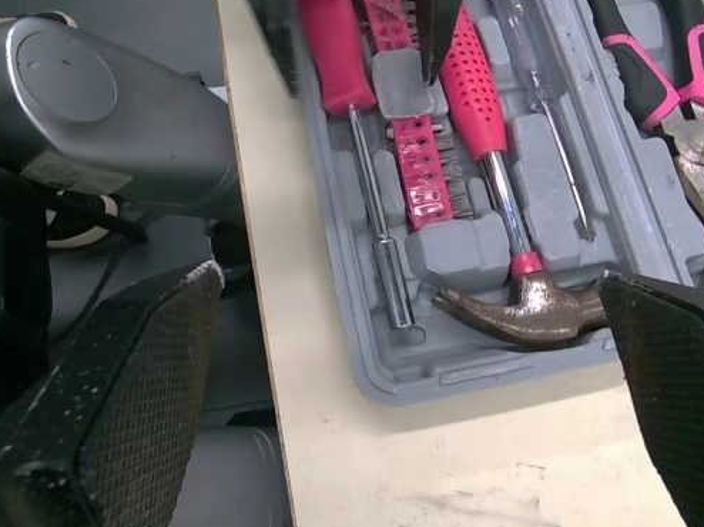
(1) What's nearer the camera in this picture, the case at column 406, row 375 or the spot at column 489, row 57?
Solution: The case at column 406, row 375.
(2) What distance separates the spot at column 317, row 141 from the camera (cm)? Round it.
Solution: 22 centimeters.
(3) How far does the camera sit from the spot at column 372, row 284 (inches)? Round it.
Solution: 9 inches.
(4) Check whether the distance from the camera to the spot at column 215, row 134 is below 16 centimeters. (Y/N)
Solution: N.
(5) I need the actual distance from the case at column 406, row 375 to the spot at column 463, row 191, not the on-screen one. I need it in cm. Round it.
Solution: 8 centimeters.
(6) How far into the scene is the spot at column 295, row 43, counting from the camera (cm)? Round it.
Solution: 23 centimeters.
